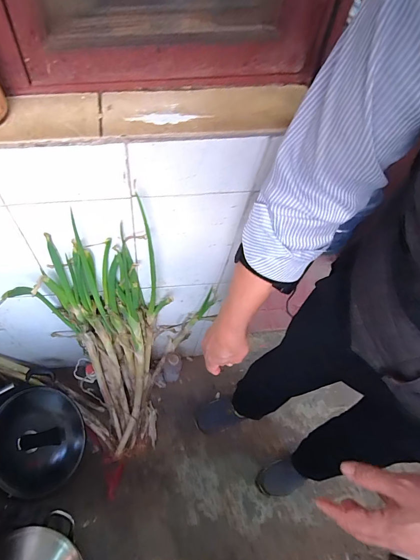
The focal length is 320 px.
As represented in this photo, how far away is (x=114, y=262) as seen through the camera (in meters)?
0.629

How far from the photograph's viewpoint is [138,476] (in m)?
1.001

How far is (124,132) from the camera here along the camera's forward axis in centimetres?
41.8

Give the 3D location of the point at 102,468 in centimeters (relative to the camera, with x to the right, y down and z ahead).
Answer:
(-38.4, 65.7, 99.2)

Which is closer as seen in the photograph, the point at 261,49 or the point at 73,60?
the point at 73,60

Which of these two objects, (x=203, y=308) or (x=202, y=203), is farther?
(x=203, y=308)

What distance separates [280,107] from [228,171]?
0.103 meters

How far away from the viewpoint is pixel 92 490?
952mm

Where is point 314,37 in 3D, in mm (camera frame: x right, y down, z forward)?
(123, -308, 463)

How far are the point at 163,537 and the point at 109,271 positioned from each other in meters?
0.895

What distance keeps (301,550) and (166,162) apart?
1.206 m

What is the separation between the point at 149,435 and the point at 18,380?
0.515 metres

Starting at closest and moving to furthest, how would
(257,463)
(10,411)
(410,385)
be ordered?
(410,385), (10,411), (257,463)

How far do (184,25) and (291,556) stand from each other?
1.344 metres

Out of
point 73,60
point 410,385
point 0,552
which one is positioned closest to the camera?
point 410,385

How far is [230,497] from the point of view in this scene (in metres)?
1.037

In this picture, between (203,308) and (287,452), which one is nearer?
(203,308)

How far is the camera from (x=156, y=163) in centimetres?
46.6

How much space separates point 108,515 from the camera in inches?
36.43

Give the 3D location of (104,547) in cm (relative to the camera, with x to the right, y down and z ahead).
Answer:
(-33.8, 83.7, 87.6)

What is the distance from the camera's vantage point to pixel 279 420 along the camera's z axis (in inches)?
46.49

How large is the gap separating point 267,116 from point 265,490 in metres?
1.116

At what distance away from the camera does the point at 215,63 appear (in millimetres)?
453
